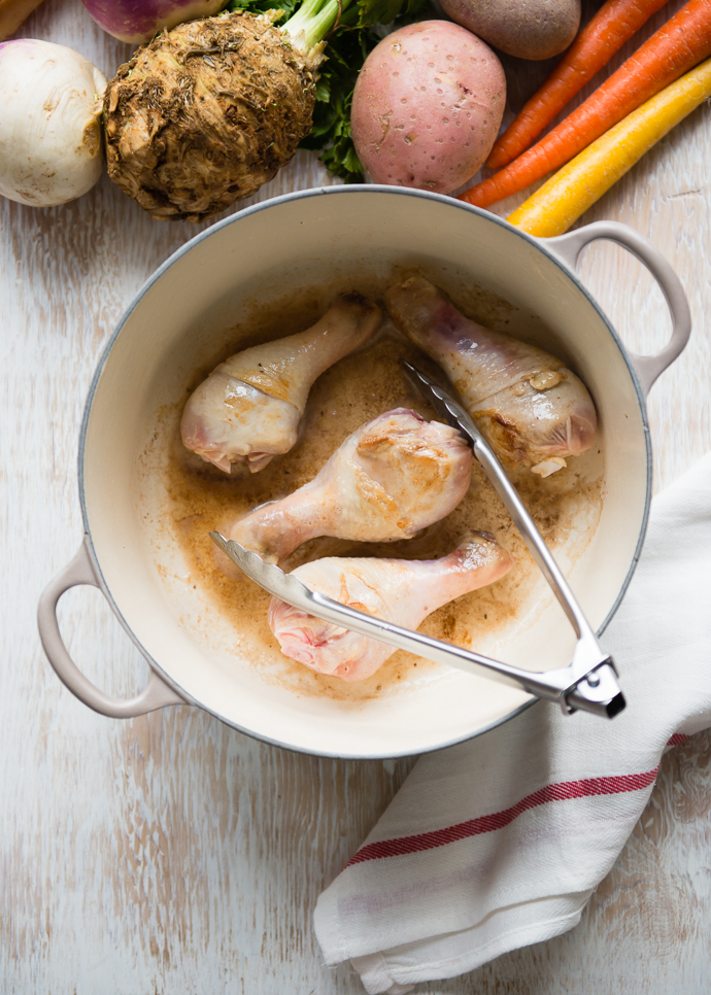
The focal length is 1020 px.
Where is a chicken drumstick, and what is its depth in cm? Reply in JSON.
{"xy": [369, 488], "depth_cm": 50.6}
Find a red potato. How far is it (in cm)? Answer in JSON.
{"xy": [427, 107], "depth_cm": 49.7}
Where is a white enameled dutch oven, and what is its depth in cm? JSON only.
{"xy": [338, 264], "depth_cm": 52.6}
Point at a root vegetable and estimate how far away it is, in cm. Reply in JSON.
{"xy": [207, 114], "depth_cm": 48.5}
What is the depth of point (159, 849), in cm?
54.3
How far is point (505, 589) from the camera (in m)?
0.529
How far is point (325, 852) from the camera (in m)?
0.542
